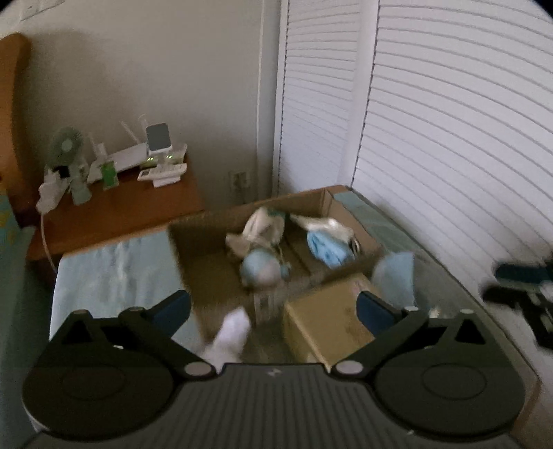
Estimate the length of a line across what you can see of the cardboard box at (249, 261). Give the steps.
Real size ≈ 23.9 cm
Edges: (182, 281), (363, 228)
Size in pixels = √((363 - 182)² + (281 - 228)²) = 189 px
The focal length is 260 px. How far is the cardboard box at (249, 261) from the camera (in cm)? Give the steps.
Distance from the camera = focal length × real size / size in pixels = 260 × 23.9 / 189 = 32.9 cm
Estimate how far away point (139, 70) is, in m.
0.611
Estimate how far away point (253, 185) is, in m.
1.064
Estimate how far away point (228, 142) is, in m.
0.903
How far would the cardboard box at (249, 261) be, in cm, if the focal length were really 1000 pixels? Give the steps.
Distance from the camera = focal length × real size / size in pixels = 1000 × 23.9 / 189 = 126.5 cm
